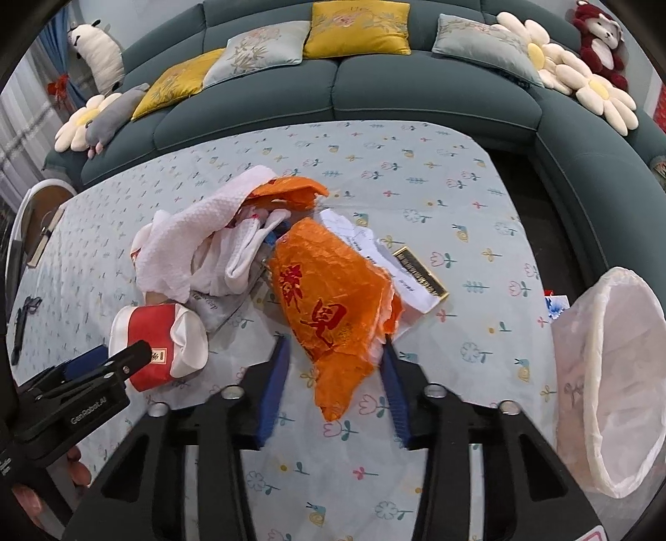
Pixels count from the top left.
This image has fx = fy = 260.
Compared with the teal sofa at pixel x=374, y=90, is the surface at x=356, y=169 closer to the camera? Yes.
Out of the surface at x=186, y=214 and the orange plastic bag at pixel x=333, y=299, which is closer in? orange plastic bag at pixel x=333, y=299
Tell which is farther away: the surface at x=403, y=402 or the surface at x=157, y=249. surface at x=157, y=249
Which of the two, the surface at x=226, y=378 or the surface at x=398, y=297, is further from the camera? surface at x=226, y=378
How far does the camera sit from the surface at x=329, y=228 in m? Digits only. 0.188
